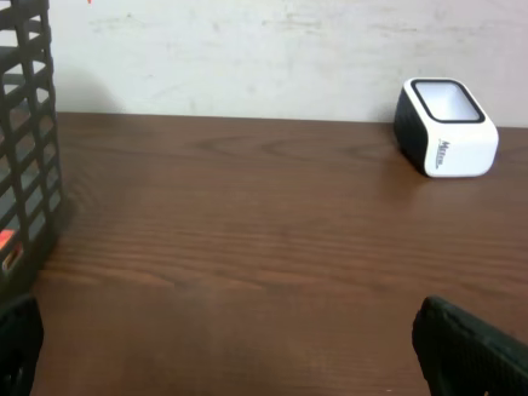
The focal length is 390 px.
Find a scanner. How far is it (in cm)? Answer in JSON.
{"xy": [447, 128], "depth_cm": 44.6}
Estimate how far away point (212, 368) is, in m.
0.260
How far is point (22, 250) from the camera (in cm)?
29.4
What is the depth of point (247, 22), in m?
0.536
